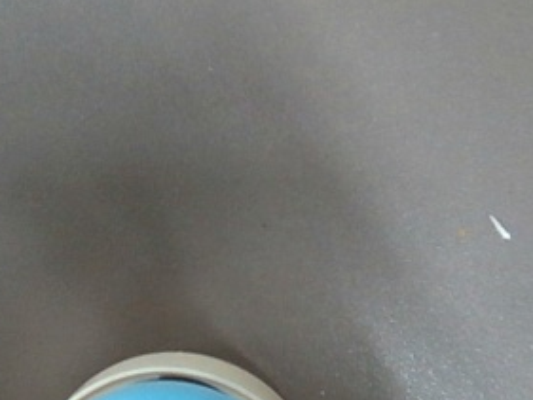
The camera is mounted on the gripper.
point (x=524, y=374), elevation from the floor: 0 cm
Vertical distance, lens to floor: 16 cm
